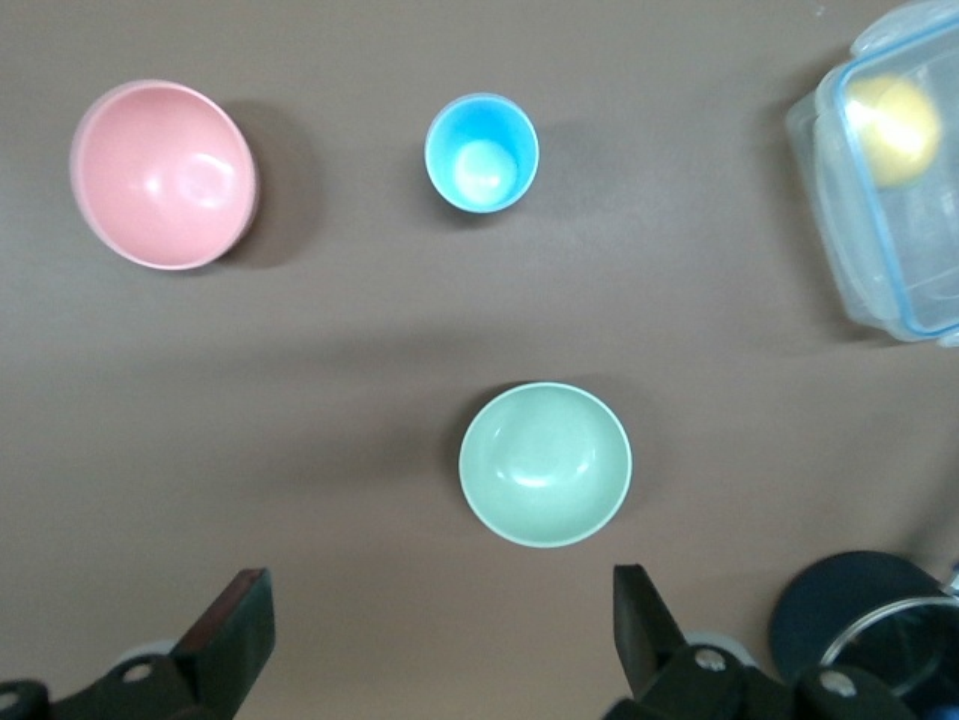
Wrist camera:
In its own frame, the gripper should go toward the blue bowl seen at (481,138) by 13 millimeters right and 200 millimeters up.
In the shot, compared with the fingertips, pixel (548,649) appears lower.
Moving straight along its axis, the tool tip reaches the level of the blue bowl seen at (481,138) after 315 millimeters.
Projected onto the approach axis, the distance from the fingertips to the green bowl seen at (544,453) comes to 334 millimeters.
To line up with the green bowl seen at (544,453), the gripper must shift right.
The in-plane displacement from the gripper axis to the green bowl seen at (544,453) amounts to 67 millimeters right and 58 millimeters down.
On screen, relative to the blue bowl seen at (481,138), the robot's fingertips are lower.
